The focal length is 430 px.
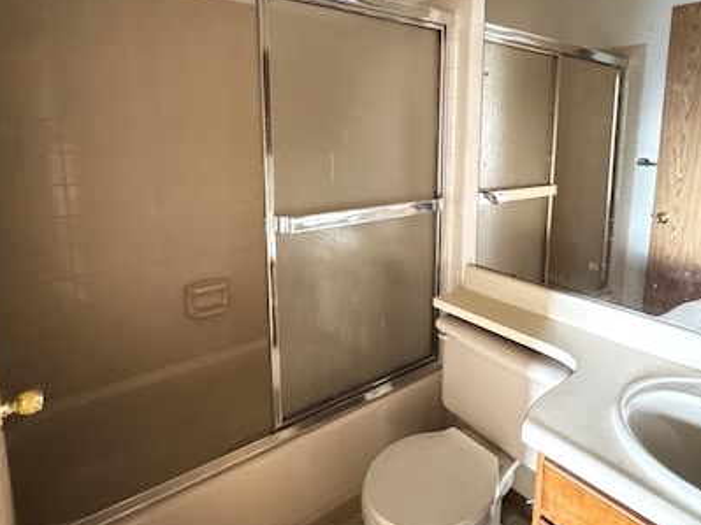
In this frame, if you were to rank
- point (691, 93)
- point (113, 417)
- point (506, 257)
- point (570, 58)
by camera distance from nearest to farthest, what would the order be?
point (691, 93) → point (570, 58) → point (506, 257) → point (113, 417)

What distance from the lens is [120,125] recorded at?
182cm

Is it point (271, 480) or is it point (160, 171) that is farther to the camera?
point (160, 171)

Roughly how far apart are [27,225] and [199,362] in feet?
2.92

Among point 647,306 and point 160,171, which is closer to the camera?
point 647,306

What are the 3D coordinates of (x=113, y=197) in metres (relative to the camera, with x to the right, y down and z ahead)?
(-0.95, -0.29, 1.89)

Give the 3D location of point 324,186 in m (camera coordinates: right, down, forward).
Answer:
(-0.08, -0.30, 1.64)

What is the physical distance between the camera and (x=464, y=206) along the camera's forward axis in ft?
5.67

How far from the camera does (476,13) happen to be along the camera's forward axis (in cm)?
146

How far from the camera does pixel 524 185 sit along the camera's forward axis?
1.68 meters

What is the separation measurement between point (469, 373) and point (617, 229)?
2.28 feet

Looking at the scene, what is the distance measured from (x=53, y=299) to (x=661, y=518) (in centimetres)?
206

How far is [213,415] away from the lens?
2.11 m

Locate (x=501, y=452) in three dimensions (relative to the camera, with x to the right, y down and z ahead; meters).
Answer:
(0.52, 0.61, 1.49)

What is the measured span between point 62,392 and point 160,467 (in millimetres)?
532

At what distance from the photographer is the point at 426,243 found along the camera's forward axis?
190 cm

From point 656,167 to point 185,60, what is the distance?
6.21 feet

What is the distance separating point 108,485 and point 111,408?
0.32 m

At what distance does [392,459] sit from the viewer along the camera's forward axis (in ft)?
4.86

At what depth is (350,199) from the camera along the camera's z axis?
1694 mm

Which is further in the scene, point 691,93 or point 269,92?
point 269,92

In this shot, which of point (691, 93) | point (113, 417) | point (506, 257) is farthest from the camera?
point (113, 417)

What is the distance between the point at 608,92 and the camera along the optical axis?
130 centimetres
